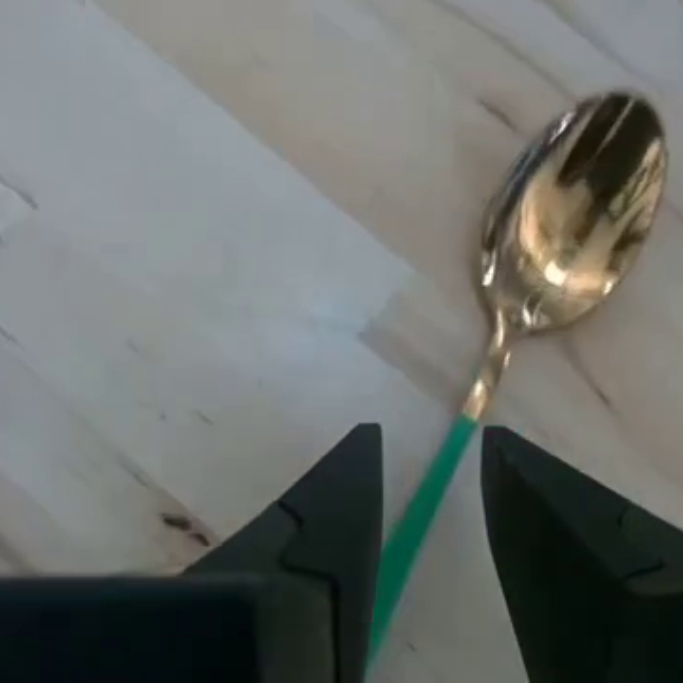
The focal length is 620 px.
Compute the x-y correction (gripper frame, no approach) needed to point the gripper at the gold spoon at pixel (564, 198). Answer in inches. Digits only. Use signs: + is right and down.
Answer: [1.2, -1.5]
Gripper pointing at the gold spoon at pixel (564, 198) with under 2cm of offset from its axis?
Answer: No.
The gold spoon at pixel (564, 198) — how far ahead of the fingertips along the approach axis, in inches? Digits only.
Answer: 1.5
